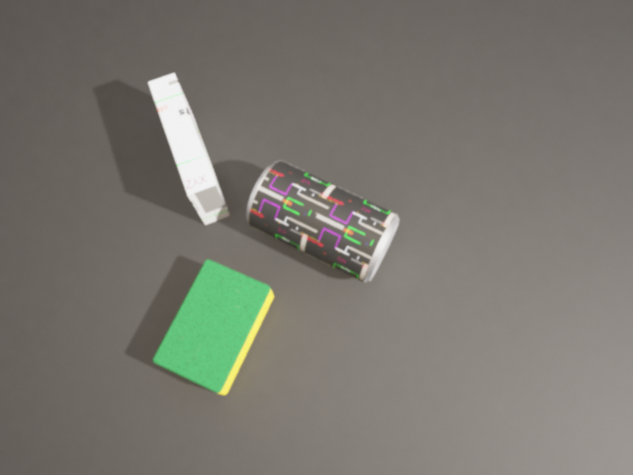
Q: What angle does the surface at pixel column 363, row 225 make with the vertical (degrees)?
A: 88
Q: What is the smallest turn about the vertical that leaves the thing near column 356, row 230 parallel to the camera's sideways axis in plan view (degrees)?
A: 28
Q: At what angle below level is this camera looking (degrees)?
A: 71
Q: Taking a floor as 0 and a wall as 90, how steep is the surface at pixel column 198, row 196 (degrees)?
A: 89
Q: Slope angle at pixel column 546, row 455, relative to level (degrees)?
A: 0
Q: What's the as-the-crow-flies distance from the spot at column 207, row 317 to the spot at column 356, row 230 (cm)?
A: 14.6
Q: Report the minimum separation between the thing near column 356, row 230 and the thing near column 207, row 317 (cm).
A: 4.0
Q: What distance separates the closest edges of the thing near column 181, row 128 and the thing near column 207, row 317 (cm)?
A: 4.5
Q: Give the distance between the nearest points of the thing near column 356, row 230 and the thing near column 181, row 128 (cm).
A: 2.6
